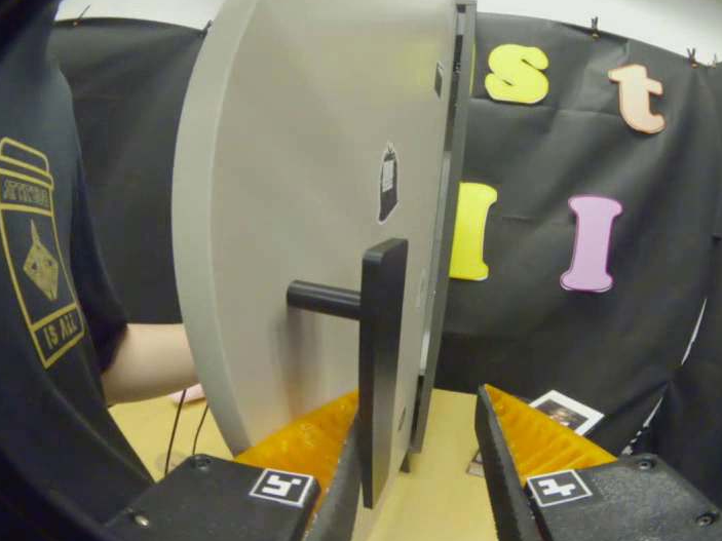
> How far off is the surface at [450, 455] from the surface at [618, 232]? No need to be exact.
0.73 m.
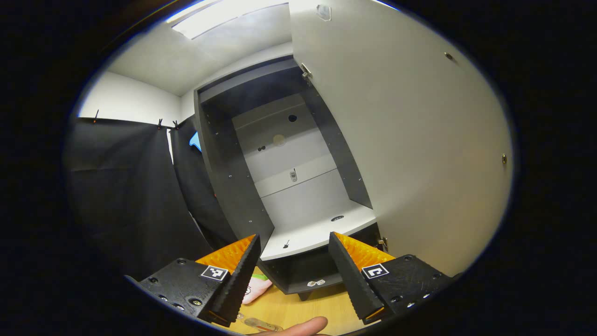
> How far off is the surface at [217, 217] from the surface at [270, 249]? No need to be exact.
0.58 m.
